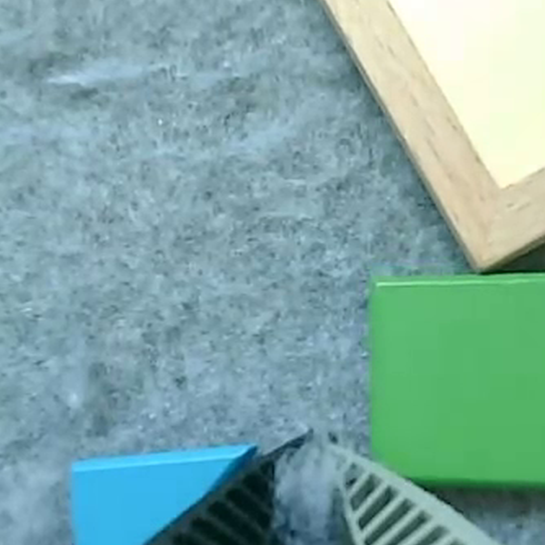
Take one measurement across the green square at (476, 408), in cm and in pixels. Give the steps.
True size ≈ 3.4 cm
Endpoints: (475, 274), (478, 485)
Size in the image = sqrt((478 - 475)^2 + (485 - 274)^2) = 211 px
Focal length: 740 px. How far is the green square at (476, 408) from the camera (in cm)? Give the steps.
Distance from the camera = focal length * true size / size in the image = 740 * 3.4 / 211 = 11.9 cm
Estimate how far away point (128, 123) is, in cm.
14.3
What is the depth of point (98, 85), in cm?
14.4
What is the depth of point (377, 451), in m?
0.12
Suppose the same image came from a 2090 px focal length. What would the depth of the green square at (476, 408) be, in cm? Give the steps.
Distance from the camera = focal length * true size / size in the image = 2090 * 3.4 / 211 = 33.7 cm
